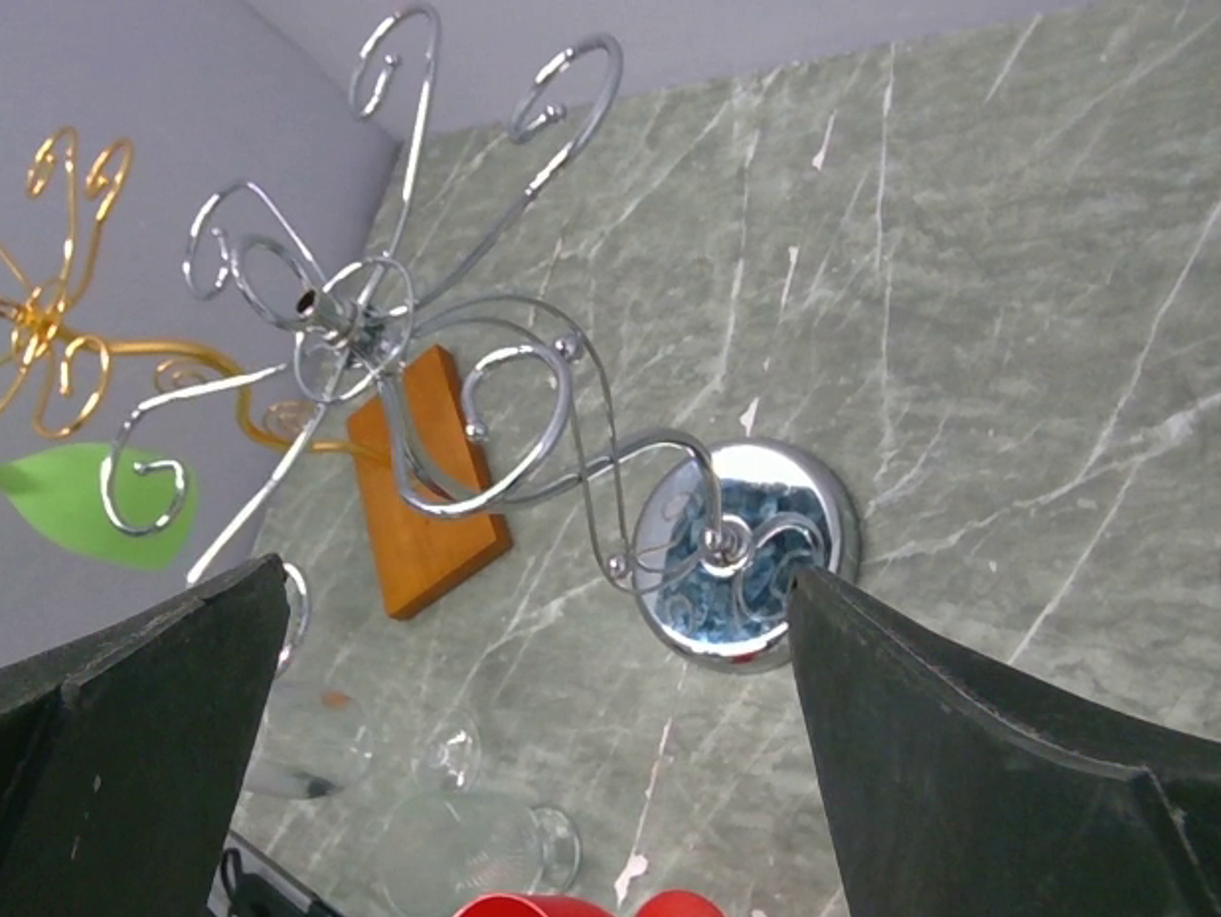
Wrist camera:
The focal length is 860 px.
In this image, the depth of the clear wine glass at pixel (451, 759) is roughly 622 mm.
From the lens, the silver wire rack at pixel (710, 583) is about 524 mm away.
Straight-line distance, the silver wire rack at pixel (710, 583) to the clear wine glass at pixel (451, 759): 243 mm.
